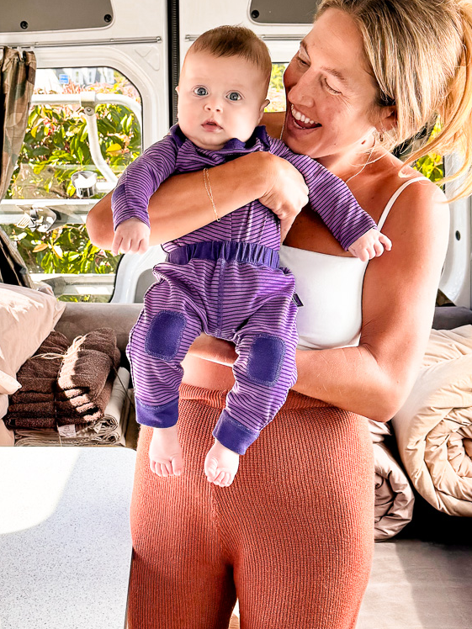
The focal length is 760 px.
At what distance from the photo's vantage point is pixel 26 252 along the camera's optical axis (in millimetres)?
3809

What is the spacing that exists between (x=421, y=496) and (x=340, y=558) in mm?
1160

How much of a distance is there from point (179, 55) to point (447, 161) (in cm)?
129

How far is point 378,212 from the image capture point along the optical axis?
1.25 meters

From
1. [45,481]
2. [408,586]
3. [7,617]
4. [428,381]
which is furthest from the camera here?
[428,381]

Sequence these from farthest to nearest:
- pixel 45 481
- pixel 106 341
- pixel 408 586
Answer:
pixel 106 341, pixel 408 586, pixel 45 481

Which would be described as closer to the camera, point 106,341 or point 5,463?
point 5,463

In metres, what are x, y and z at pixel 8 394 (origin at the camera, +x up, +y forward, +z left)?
(-0.29, 2.73, 0.82)

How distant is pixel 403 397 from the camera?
1.20 metres

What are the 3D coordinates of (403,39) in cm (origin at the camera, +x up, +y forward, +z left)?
(39, 114, -24)

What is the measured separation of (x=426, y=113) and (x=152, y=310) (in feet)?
1.69

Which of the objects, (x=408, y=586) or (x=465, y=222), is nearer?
(x=408, y=586)

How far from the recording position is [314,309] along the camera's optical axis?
1229mm

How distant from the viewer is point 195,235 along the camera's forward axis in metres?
1.21

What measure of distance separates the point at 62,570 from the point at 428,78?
945 mm

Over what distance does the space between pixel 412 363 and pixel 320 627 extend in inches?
17.8

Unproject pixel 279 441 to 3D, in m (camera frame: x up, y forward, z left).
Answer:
(-0.20, 1.18, -0.07)

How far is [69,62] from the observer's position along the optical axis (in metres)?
3.59

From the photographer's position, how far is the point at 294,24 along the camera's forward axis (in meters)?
3.52

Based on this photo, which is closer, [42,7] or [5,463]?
[5,463]

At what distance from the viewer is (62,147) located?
371cm

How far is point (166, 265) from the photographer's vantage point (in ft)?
4.04

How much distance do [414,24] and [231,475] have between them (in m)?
0.71
